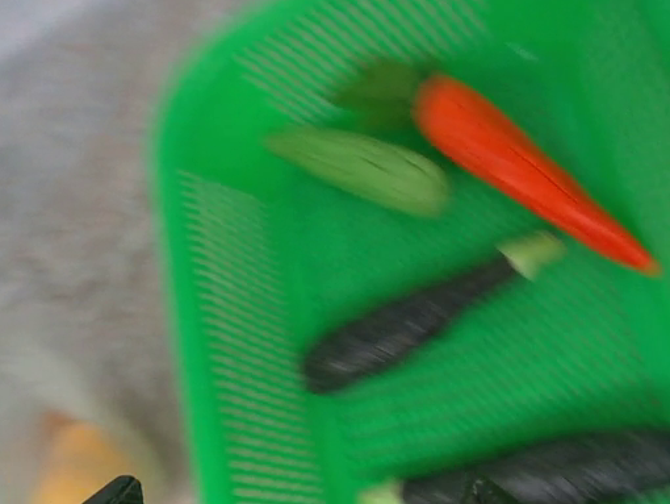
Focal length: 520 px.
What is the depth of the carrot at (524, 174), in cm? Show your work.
True size ~ 15.5 cm
Opposite edges: (420, 91), (649, 274)
Size in pixels = sqrt((649 - 420)**2 + (274 - 91)**2) = 293 px
Depth = focal length * true size / size in pixels = 520 * 15.5 / 293 = 27.5 cm
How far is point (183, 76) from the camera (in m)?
0.304
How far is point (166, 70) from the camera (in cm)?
45.3
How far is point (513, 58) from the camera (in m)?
0.298
